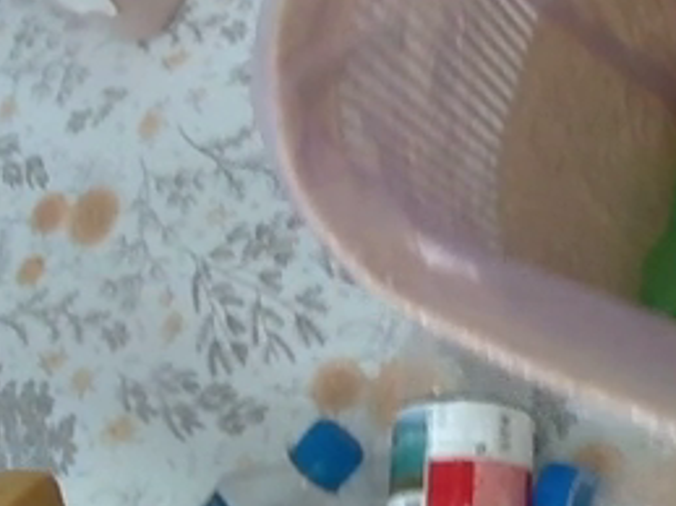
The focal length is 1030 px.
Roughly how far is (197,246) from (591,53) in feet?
1.11

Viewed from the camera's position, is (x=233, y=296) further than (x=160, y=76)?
No

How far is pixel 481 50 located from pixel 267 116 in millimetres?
92

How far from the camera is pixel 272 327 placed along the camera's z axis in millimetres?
580

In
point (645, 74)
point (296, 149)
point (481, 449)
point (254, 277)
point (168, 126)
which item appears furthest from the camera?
point (168, 126)

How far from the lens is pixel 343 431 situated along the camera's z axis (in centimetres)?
50.3

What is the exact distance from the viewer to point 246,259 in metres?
0.60

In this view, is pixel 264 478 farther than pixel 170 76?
No

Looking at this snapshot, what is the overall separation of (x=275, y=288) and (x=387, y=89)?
1.126ft

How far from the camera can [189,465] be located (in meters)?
0.58

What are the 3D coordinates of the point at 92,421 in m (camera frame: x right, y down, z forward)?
(-0.139, 0.095, 0.626)

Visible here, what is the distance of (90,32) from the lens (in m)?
0.74

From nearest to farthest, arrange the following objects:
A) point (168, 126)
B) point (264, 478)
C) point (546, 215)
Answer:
point (546, 215) → point (264, 478) → point (168, 126)

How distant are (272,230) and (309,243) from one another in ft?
0.09

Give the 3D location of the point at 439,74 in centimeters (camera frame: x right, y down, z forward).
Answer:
(2.7, -4.8, 27.2)

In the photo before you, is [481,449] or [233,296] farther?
[233,296]

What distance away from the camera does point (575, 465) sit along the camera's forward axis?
0.47 m

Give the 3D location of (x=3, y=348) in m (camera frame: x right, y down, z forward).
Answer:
(-0.207, 0.058, 0.682)

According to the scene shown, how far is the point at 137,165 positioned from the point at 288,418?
0.690 feet

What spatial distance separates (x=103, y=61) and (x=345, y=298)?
0.28 meters

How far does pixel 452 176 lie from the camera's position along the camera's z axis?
0.28 metres

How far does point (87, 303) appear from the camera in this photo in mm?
657

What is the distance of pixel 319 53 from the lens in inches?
9.09
